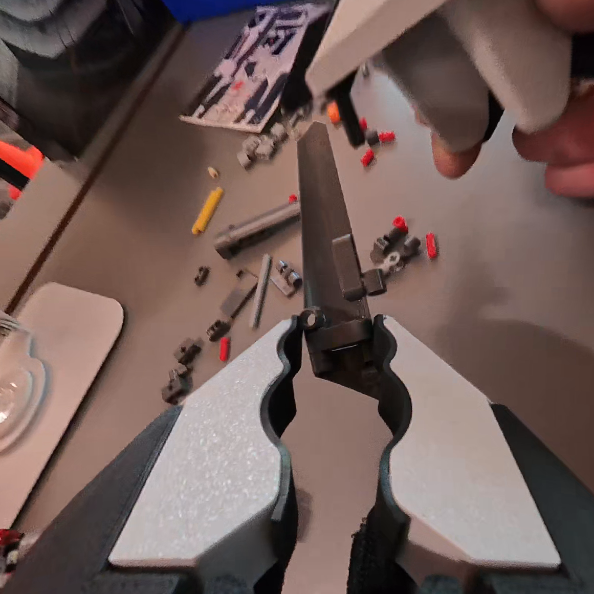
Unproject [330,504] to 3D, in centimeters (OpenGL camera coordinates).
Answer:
(1.7, -10.2, -18.5)

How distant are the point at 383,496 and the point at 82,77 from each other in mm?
628

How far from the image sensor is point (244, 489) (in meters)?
0.070

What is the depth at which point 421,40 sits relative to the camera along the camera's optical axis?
0.475ft

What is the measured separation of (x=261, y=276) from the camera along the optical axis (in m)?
0.288

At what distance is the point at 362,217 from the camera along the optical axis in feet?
0.895

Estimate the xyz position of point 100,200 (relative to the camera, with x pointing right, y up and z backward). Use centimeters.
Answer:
(-20.5, 9.5, -48.7)

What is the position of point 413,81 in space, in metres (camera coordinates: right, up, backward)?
(0.040, 0.069, -0.147)

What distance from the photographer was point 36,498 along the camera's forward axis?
301 mm

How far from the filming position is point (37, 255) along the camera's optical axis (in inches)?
19.76

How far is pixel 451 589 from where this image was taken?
5.0 cm

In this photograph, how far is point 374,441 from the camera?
191 millimetres

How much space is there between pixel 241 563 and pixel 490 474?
4.7 centimetres

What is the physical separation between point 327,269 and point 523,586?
11.7 cm

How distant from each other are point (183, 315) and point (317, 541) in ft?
0.634

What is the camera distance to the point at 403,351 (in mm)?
109
